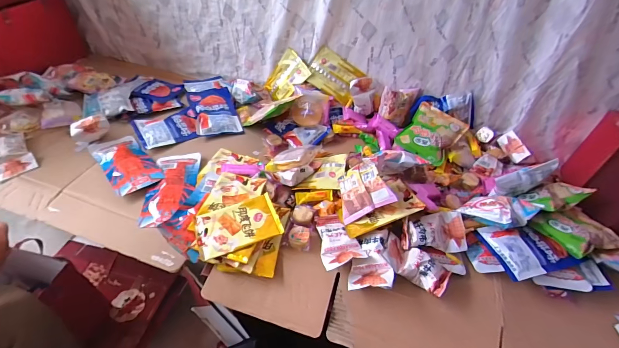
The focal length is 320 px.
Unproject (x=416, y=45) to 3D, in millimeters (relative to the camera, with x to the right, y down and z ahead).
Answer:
(261, -313, 788)

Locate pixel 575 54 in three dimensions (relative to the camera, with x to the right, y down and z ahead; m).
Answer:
(0.560, -0.253, 0.680)

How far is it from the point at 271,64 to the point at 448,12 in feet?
1.56

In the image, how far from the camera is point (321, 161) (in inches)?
29.14

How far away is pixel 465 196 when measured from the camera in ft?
2.41

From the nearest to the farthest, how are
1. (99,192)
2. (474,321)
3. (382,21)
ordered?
(474,321) < (99,192) < (382,21)

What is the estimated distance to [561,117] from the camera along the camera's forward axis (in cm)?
77.3

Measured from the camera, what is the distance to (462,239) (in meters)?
0.61

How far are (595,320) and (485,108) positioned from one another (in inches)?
19.81

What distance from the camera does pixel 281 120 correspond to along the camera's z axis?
2.806 ft

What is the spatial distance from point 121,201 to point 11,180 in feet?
0.84

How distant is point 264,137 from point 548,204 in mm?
635

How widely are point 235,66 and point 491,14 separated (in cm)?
68.0

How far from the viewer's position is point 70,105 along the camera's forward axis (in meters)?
0.83

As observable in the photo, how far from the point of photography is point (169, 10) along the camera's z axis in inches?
36.70

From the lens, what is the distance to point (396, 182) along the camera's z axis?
2.206 ft

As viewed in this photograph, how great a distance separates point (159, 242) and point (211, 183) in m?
0.16

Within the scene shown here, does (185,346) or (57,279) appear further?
(185,346)

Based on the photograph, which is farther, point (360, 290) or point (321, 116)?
point (321, 116)

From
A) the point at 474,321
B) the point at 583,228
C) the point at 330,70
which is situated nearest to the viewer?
the point at 474,321

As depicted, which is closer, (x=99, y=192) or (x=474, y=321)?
(x=474, y=321)

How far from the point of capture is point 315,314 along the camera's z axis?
1.790 feet

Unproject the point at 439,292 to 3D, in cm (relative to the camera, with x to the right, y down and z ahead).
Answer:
(21.4, 19.5, 53.1)
